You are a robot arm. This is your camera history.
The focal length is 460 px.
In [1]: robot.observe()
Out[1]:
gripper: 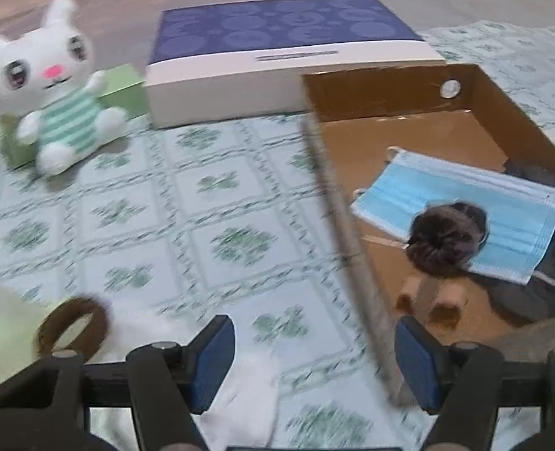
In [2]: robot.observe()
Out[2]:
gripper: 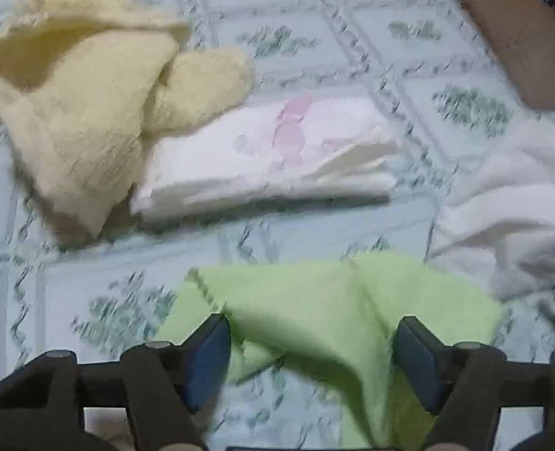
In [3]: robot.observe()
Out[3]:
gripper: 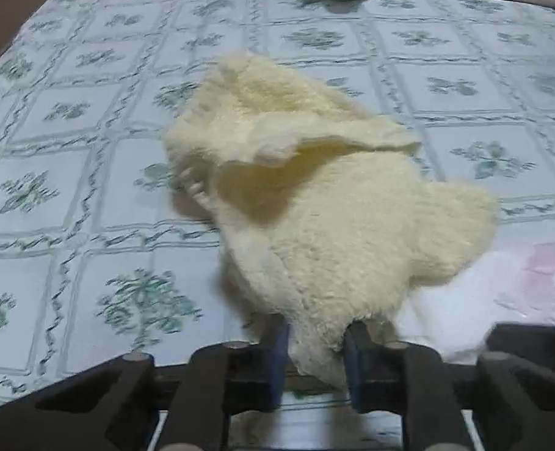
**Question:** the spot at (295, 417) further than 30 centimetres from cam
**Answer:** No

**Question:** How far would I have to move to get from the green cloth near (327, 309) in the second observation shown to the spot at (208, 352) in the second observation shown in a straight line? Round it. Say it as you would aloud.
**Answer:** Five centimetres

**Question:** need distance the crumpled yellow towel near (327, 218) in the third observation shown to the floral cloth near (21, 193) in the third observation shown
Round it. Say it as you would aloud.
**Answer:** Twenty-one centimetres

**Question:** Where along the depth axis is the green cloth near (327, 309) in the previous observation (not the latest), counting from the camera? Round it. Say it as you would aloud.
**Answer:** Fifteen centimetres

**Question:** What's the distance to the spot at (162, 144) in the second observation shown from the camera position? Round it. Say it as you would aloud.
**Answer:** Nineteen centimetres

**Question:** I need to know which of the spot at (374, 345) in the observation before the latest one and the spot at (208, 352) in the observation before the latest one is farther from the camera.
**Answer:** The spot at (374, 345) in the observation before the latest one

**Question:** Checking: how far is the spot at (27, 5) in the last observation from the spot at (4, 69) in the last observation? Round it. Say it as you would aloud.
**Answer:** One hundred fourteen centimetres

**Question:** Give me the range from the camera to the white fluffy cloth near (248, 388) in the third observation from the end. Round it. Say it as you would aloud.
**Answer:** Twenty-seven centimetres

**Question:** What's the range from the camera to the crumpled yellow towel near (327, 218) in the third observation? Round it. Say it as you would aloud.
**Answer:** Seventeen centimetres

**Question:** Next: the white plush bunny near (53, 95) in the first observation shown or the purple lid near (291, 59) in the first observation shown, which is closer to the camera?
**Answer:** The white plush bunny

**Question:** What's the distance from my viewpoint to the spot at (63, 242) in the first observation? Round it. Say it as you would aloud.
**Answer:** Thirty-nine centimetres

